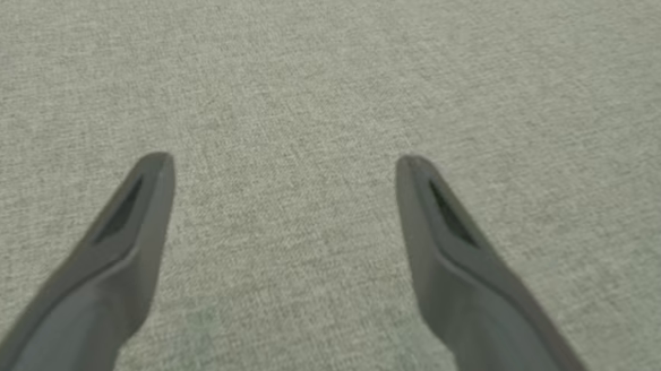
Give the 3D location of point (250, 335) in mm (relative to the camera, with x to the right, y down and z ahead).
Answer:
(-19, 35, 133)

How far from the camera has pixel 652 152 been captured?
19.7 centimetres

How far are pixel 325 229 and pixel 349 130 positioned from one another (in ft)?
0.142

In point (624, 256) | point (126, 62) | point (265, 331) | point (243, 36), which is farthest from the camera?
point (243, 36)

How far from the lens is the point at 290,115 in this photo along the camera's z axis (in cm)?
18.7

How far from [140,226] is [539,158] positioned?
14.3 cm

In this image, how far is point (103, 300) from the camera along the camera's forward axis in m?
0.074

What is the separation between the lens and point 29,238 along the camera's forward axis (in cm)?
14.2

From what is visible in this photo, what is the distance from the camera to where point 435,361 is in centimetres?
13.5

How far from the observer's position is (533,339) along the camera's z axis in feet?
0.238

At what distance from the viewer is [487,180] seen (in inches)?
6.99

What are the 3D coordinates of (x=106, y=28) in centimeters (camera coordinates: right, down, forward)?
(-9.3, -6.6, 21.8)

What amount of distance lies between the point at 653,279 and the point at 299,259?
0.315ft

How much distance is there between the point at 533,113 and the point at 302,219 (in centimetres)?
9.9

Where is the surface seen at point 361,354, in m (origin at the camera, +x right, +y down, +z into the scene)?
(0.007, 0.039, 0.134)

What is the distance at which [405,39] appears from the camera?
0.757 ft

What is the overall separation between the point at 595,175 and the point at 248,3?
15.5 cm

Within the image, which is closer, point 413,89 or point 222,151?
point 222,151

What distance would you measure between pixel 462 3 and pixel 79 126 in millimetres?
180

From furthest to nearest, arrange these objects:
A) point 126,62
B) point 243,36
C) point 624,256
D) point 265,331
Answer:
1. point 243,36
2. point 126,62
3. point 624,256
4. point 265,331

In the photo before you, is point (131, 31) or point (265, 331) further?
point (131, 31)

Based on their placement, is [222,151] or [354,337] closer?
[354,337]

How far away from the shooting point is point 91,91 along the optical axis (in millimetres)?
186
